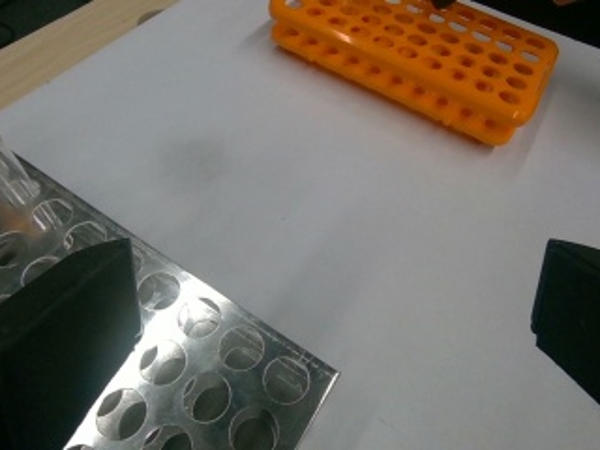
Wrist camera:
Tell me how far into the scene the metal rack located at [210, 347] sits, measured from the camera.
It's 17 cm away.
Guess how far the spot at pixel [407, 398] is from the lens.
Looks like 24 cm.
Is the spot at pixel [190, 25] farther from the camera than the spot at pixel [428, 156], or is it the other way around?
The spot at pixel [190, 25] is deeper.
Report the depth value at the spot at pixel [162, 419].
Around 16 cm.
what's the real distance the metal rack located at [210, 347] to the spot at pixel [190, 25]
It's about 35 cm.
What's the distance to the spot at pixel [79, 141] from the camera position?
Around 32 cm.
